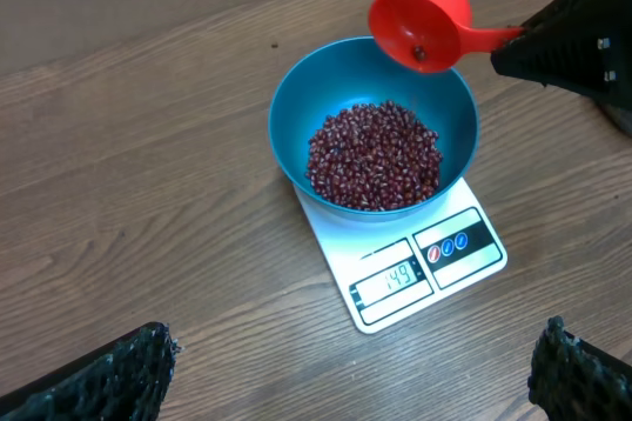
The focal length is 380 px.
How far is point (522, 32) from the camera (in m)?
0.206
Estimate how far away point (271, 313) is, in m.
0.346
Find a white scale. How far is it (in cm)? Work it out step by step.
Pixel: (405, 261)
Opposite edges: (329, 264), (474, 195)
Size in the image = √((474 - 329)² + (264 - 195)²) = 161 px
True size ≈ 15.1 cm
Depth = focal length · true size / size in the image = 380 · 15.1 / 161 = 35.6 cm
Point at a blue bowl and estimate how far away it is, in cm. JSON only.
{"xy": [348, 74], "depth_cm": 35.8}
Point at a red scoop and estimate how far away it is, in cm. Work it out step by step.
Pixel: (425, 34)
Opposite edges: (374, 35), (517, 35)
Size in the image = 517 - 374 = 143 px
True size ≈ 9.0 cm
Depth = focal length · true size / size in the image = 380 · 9.0 / 143 = 23.9 cm
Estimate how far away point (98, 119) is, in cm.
42.9
